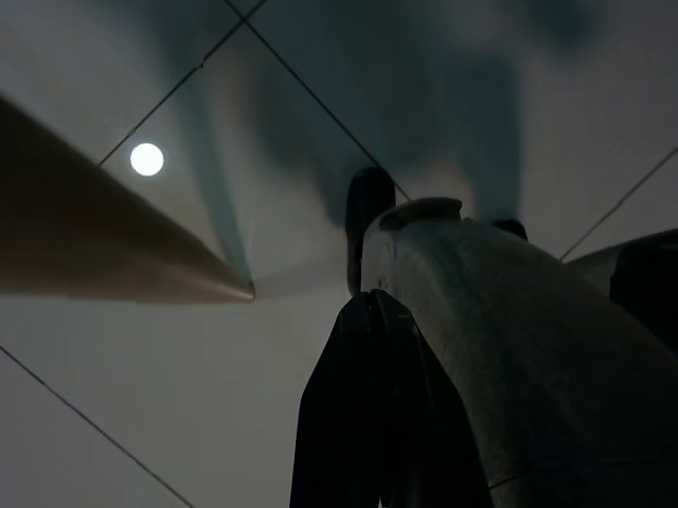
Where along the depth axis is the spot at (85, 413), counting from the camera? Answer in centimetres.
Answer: 66.3 cm
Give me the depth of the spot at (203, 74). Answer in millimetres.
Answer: 552 mm
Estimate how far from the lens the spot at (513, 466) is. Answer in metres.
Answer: 0.093 m
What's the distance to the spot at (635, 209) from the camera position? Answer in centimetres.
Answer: 60.4 cm
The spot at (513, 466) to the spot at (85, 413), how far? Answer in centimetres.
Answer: 74.6 cm
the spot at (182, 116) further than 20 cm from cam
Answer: Yes
